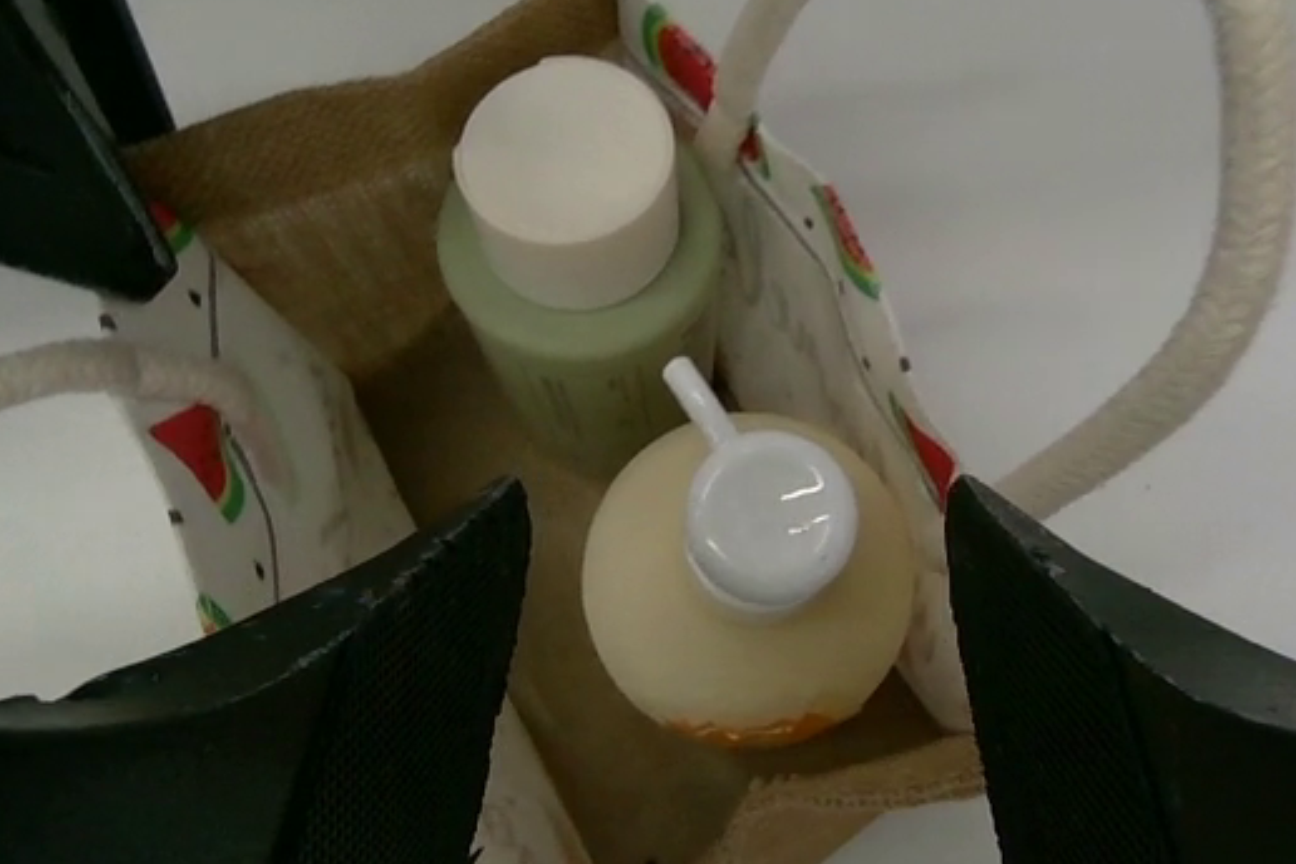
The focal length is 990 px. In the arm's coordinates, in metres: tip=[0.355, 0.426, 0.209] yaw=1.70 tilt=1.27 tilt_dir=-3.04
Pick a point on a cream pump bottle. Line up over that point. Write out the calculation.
Cream pump bottle: pixel (749, 551)
Going straight down, the gripper lands at: (722, 538)
Gap right in the image: about 0.005 m
Gap up in the image: about -0.003 m
Image right, in the arm's axes = (cos(yaw), sin(yaw)) = (cos(1.70), sin(1.70)) = (-0.129, 0.992)
Image up, in the arm's axes = (-sin(yaw), cos(yaw)) = (-0.992, -0.129)
Move = gap right * image right + gap up * image up = 0.005 * (-0.129, 0.992) + (-0.003) * (-0.992, -0.129) = (0.002, 0.005) m
Goal = tip + move = (0.355, 0.426) + (0.002, 0.005) = (0.357, 0.431) m
Length of the move = sqrt(0.002^2 + 0.005^2) = 0.005 m
Lined up before moving (within 0.02 m)? 0.005 < 0.02, so yes
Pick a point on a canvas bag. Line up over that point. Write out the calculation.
Canvas bag: pixel (315, 187)
Going straight down, the gripper lands at: (722, 538)
Gap right in the image: about -0.093 m
Gap up in the image: about 0.088 m
Image right, in the arm's axes = (cos(yaw), sin(yaw)) = (cos(1.70), sin(1.70)) = (-0.129, 0.992)
Image up, in the arm's axes = (-sin(yaw), cos(yaw)) = (-0.992, -0.129)
Move = gap right * image right + gap up * image up = -0.093 * (-0.129, 0.992) + 0.088 * (-0.992, -0.129) = (-0.075, -0.104) m
Goal = tip + move = (0.355, 0.426) + (-0.075, -0.104) = (0.280, 0.322) m
Length of the move = sqrt((-0.075)^2 + (-0.104)^2) = 0.128 m
Lined up before moving (within 0.02 m)? 0.128 >= 0.02, so no
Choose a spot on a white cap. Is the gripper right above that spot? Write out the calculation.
White cap: pixel (566, 149)
Going straight down, the gripper lands at: (722, 538)
Gap right in the image: about -0.033 m
Gap up in the image: about 0.084 m
Image right, in the arm's axes = (cos(yaw), sin(yaw)) = (cos(1.70), sin(1.70)) = (-0.129, 0.992)
Image up, in the arm's axes = (-sin(yaw), cos(yaw)) = (-0.992, -0.129)
Move = gap right * image right + gap up * image up = -0.033 * (-0.129, 0.992) + 0.084 * (-0.992, -0.129) = (-0.079, -0.044) m
Goal = tip + move = (0.355, 0.426) + (-0.079, -0.044) = (0.276, 0.382) m
Length of the move = sqrt((-0.079)^2 + (-0.044)^2) = 0.090 m
Lined up (within 0.02 m)? 0.090 >= 0.02, so no
